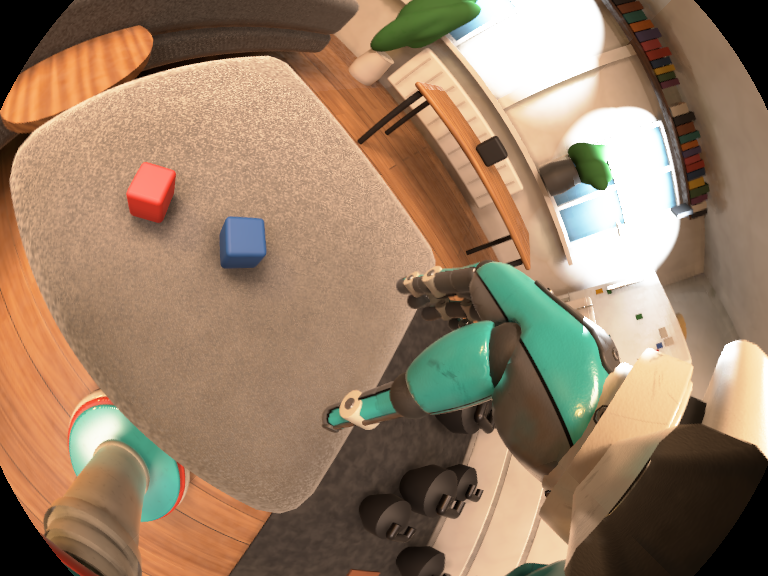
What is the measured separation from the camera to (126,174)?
18.1cm

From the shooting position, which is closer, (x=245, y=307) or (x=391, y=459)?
(x=245, y=307)

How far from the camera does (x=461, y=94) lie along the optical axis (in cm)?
168.7

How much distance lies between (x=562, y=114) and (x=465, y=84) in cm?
93.0

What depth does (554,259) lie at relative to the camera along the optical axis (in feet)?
7.975

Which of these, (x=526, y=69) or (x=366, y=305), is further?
(x=526, y=69)

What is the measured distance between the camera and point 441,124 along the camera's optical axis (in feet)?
6.407

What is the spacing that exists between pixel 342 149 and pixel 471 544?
187.2cm

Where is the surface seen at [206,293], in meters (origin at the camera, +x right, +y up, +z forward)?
(-0.208, -0.006, 0.249)

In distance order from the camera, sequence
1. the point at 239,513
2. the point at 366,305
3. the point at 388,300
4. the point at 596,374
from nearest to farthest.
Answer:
1. the point at 596,374
2. the point at 366,305
3. the point at 388,300
4. the point at 239,513

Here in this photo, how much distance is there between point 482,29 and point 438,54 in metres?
0.503

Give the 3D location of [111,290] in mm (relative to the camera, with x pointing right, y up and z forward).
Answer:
(-295, -3, 162)

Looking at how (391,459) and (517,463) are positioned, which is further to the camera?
(517,463)

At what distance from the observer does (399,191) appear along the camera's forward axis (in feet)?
5.426

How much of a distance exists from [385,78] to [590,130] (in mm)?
2043

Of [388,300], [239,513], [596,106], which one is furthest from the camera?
[596,106]

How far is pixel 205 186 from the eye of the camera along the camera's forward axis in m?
0.267

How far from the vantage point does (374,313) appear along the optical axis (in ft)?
1.412

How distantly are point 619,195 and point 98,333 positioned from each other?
3.092 meters

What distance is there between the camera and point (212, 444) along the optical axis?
0.205 m

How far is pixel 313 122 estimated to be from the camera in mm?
437

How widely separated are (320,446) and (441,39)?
2.831m

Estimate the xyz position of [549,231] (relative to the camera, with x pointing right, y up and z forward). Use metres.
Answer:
(1.762, 0.601, 2.276)
